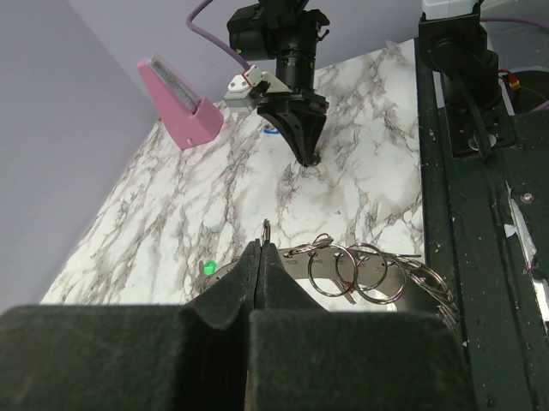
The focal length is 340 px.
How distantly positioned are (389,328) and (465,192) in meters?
0.42

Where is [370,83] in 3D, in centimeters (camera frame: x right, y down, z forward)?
(17.3, -23.5, 62.2)

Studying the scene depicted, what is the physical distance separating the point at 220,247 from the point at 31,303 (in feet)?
1.44

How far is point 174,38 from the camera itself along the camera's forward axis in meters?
0.81

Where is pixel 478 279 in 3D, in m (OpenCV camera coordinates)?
(0.200, 0.070, 0.330)

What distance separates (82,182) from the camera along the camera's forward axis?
2.561 feet

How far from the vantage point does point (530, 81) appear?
456 millimetres

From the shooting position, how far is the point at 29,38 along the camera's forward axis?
0.70m

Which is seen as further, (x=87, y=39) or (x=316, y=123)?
(x=87, y=39)

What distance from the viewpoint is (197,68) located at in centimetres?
86.3

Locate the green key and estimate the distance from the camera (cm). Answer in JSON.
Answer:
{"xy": [208, 267], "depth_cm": 50.5}

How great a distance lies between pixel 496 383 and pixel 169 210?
1.851 feet

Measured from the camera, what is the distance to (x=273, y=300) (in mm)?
84

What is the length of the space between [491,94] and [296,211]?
0.30 meters

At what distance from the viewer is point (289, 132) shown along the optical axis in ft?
1.66

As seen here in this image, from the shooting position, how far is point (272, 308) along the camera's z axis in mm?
79

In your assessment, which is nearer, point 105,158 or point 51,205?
point 51,205

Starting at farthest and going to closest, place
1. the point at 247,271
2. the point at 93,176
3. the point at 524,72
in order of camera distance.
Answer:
the point at 93,176, the point at 524,72, the point at 247,271
